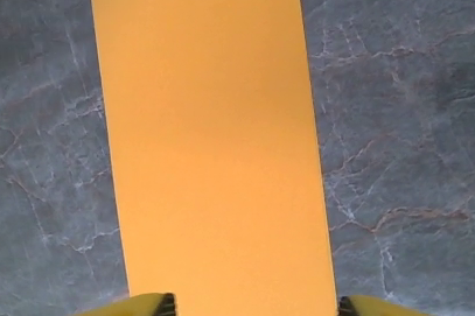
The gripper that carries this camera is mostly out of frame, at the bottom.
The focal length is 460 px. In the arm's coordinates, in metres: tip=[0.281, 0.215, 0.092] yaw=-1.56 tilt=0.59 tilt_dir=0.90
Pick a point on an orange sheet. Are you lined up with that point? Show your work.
Orange sheet: at (197, 11)
Where the gripper would land: (356, 223)
Gap right in the picture ≈ -0.065 m
Gap up in the picture ≈ 0.079 m
Picture right, in the arm's axes = (cos(yaw), sin(yaw)) = (cos(-1.56), sin(-1.56)) = (0.011, -1.000)
Picture up, in the arm's axes = (-sin(yaw), cos(yaw)) = (1.000, 0.011)
Move = gap right × picture right + gap up × picture up = -0.065 × (0.011, -1.000) + 0.079 × (1.000, 0.011) = (0.078, 0.066) m
Goal = tip + move = (0.281, 0.215) + (0.078, 0.066) = (0.359, 0.281) m
Length of the move = √(0.078² + 0.066²) = 0.102 m
Lined up (within 0.02 m)? 0.102 ≥ 0.02, so no
